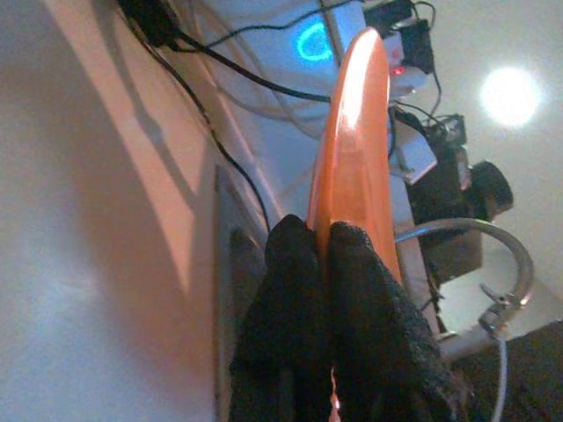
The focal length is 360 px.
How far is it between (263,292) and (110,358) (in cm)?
9.4

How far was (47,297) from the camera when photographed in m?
0.116

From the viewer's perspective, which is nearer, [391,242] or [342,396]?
[342,396]

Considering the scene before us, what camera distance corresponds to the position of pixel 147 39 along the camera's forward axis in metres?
0.352

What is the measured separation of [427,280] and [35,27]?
0.650m

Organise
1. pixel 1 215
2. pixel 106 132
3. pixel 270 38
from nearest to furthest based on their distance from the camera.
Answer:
pixel 1 215 → pixel 106 132 → pixel 270 38

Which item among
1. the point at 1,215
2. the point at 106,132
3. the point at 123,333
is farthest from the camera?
the point at 106,132

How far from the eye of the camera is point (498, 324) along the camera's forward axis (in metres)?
0.468

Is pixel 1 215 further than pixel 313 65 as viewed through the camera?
No

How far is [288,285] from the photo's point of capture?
6.8 cm

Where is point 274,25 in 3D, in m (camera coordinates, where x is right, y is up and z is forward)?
(-0.011, 0.219, 0.417)

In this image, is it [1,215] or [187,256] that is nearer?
[1,215]

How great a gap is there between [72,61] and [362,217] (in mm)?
179

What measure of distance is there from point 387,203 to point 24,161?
0.589 ft

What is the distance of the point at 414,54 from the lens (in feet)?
1.584

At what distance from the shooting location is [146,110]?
0.276 metres

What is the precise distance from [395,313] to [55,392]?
102mm

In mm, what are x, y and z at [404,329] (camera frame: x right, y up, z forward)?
(21, -20, 62)

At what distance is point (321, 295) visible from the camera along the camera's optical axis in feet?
0.221

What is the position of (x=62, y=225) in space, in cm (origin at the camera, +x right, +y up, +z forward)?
(-8.4, -0.5, 13.6)

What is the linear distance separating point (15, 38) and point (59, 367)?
0.141 m

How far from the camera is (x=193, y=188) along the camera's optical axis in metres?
0.307

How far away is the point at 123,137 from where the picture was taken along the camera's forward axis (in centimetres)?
21.8
